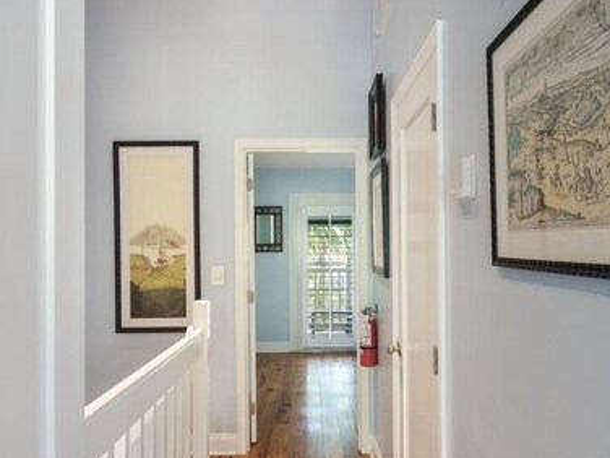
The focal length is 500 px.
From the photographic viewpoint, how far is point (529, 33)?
38.4 inches

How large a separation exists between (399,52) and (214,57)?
138 cm

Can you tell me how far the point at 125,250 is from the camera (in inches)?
123

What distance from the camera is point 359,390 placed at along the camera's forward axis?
3.32 m

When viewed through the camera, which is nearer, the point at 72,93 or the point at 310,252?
the point at 72,93

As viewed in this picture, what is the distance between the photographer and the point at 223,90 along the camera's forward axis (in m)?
3.22

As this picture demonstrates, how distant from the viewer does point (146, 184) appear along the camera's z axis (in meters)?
3.15

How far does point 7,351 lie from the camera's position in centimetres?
61

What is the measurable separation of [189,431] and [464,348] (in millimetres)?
1207

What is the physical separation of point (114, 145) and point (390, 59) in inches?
69.0

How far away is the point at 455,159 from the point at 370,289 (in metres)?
1.90

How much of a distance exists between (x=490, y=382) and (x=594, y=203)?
0.59 m

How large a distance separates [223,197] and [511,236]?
2.35 m

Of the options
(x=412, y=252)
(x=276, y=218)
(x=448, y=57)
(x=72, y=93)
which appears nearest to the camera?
(x=72, y=93)

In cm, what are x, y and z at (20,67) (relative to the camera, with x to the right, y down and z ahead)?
(-39, -22, 65)

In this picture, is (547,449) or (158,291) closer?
(547,449)

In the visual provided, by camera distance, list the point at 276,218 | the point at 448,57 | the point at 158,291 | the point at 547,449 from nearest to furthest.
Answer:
the point at 547,449 < the point at 448,57 < the point at 158,291 < the point at 276,218

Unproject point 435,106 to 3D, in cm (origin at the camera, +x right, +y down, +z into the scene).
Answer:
(39, -38, 163)

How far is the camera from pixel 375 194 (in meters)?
3.02

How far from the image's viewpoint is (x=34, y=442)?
2.18ft

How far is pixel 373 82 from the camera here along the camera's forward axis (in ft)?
9.89

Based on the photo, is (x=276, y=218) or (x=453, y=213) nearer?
(x=453, y=213)

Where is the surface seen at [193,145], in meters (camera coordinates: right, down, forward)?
(-0.72, -0.53, 3.16)
